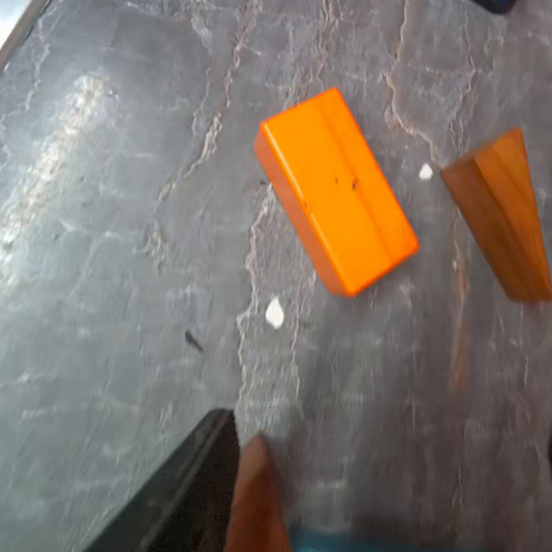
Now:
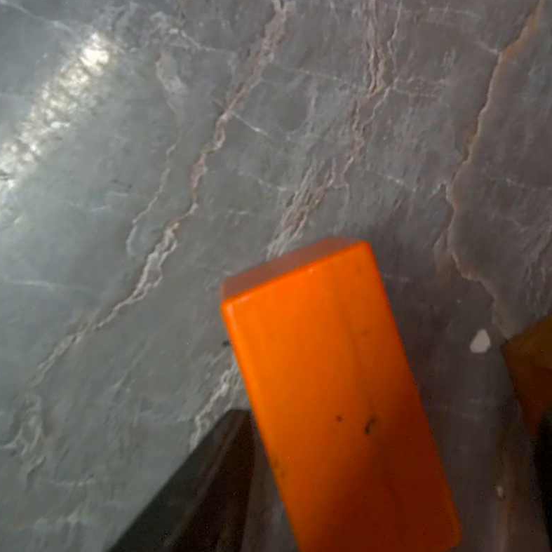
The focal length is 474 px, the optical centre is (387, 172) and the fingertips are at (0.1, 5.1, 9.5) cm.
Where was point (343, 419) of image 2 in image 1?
[338, 180]
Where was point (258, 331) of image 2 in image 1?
[281, 135]
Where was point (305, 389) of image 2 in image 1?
[313, 164]
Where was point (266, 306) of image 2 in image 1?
[285, 126]
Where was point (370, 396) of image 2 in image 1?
[353, 168]
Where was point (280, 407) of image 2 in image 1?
[300, 173]
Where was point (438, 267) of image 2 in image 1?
[389, 127]
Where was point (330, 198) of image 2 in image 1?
[311, 90]
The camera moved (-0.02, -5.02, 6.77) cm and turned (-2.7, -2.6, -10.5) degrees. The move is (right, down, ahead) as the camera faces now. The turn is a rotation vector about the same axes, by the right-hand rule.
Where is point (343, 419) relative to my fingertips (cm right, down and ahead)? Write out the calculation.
Same point in image 1: (338, 180)
Lens distortion: small
Without the rotation = (338, 180) rotated by (2.7, 2.6, 10.5) degrees = (361, 151)
Parallax in y = 151 − 419 = -268 px
Pixels from centre = 151 − 172 = -21 px
Depth = (focal length × move down − pixels from centre × move ahead) ÷ parallax = (474 × (-5.02) − (-21) × 6.77) ÷ (-268) = (-2379.48 − (-142.17)) ÷ (-268) = -2237.31 ÷ (-268) = 8.3 cm
Right of the camera ≈ -0.8 cm
Down from the camera ≈ 4.1 cm
From the fingertips = (right, down, depth) − fingertips = (-0.8, 4.1, 8.3) − (0.1, 5.1, 9.5) = (-0.9, -1.0, -1.2) cm
Would the fingertips close on that exact spot? maybe
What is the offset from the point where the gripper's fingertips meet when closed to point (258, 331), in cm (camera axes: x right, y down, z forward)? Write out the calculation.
Same point in image 1: (281, 135)
Lens distortion: small
Without the rotation = (281, 135) rotated by (2.7, 2.6, 10.5) degrees = (313, 96)
Parallax in y = 96 − 331 = -235 px
Pixels from centre = 96 − 172 = -76 px
Depth = (focal length × move down − pixels from centre × move ahead) ÷ parallax = (474 × (-5.02) − (-76) × 6.77) ÷ (-235) = (-2379.48 − (-514.52)) ÷ (-235) = -1864.96 ÷ (-235) = 7.9 cm
Right of the camera ≈ -2.2 cm
Down from the camera ≈ 2.5 cm
From the fingertips = (right, down, depth) − fingertips = (-2.2, 2.5, 7.9) − (0.1, 5.1, 9.5) = (-2.3, -2.6, -1.6) cm
Would the fingertips close on that exact spot? no
